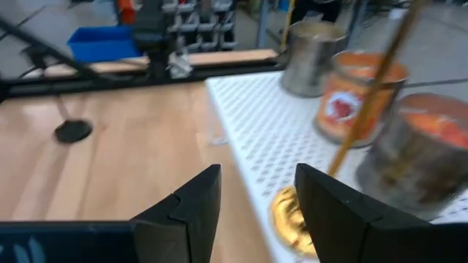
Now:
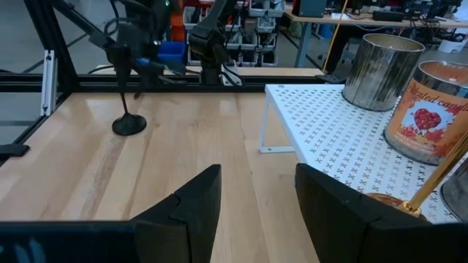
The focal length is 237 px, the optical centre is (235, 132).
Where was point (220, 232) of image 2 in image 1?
hidden
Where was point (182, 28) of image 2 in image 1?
[133, 10]
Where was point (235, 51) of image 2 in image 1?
[192, 33]
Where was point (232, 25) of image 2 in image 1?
[186, 5]
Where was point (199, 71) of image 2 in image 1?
[146, 64]
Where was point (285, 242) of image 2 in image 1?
[235, 230]
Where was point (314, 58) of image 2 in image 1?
[275, 33]
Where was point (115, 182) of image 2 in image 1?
[61, 194]
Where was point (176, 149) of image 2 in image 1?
[126, 151]
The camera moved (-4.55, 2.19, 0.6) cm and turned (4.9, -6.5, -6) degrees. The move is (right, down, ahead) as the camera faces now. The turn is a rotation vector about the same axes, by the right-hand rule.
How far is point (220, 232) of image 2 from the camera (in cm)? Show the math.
Match in image 1: hidden, so can't triangulate
Estimated depth ~ 32.0 cm
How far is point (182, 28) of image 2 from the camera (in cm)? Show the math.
Match in image 1: (133, 10)
Lens distortion: small
Without the rotation = (133, 10) rotated by (-4.9, 6.5, 6) degrees = (178, 31)
Parallax in x = 178 - 182 = -4 px, too small to triangulate
Estimated depth ~ 240.4 cm
